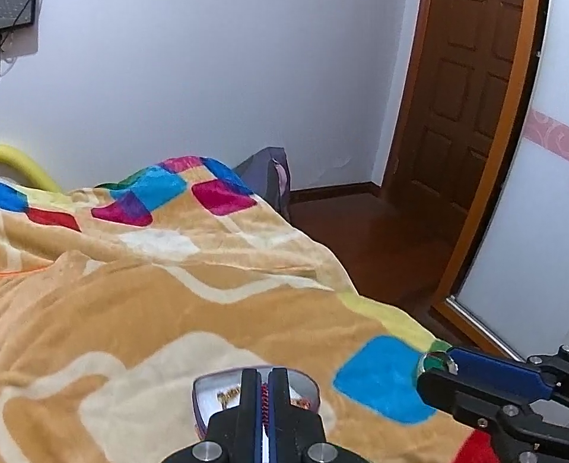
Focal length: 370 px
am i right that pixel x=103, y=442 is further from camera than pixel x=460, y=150 No
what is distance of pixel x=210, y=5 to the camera Somewhere near 1.260 m.
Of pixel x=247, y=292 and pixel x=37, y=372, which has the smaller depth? Pixel x=37, y=372 is nearer.
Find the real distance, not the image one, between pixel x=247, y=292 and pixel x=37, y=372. About 0.239 m.
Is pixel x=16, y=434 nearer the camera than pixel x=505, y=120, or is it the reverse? Pixel x=16, y=434 is closer to the camera.
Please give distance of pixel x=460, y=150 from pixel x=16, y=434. roughly 2.026 m
